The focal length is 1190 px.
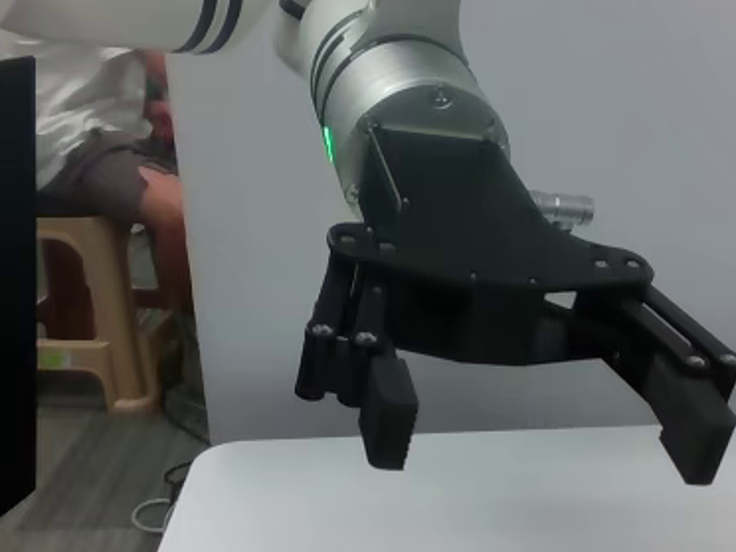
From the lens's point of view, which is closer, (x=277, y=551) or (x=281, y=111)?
(x=277, y=551)

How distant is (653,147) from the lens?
76.2cm

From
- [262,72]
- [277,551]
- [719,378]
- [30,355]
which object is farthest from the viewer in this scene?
[30,355]

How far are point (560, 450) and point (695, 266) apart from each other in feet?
0.514

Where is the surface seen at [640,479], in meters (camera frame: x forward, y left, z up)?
(0.706, -0.160, -0.120)

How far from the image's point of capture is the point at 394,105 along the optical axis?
0.415 meters

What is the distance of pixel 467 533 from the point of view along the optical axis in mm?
662

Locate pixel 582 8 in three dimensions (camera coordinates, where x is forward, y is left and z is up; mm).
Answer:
(732, -131, 163)

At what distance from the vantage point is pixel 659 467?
2.353ft

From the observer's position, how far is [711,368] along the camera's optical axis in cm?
33.4

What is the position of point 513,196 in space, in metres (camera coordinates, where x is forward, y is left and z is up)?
(0.386, -0.047, 0.026)

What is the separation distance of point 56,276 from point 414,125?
2356mm

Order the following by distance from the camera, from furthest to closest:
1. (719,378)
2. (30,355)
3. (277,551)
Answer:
1. (30,355)
2. (277,551)
3. (719,378)

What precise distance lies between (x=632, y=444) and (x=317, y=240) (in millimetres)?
242

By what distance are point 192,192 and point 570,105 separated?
0.251 meters

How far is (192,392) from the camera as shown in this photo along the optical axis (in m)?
2.688

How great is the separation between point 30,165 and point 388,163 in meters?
0.528

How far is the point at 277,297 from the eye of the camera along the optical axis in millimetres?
816

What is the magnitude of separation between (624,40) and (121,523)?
1.687 meters

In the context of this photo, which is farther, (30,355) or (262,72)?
(30,355)

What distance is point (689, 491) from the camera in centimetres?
69.1

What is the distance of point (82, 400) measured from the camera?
271.9 cm

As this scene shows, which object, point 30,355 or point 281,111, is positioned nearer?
point 281,111
